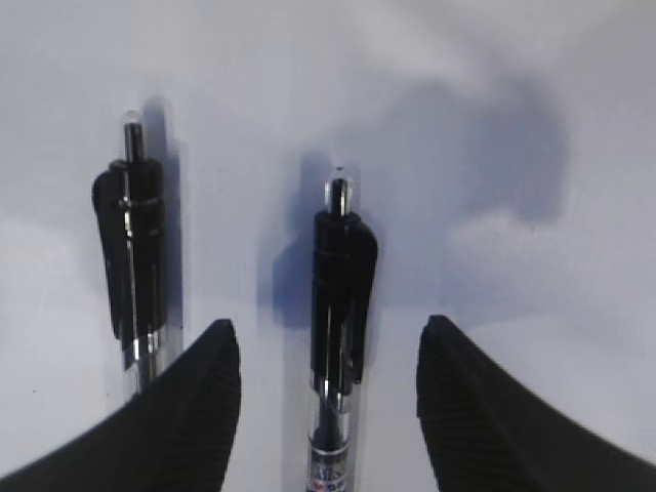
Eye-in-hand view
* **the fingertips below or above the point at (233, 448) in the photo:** above
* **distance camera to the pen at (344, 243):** 5 inches
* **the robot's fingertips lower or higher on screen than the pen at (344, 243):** lower
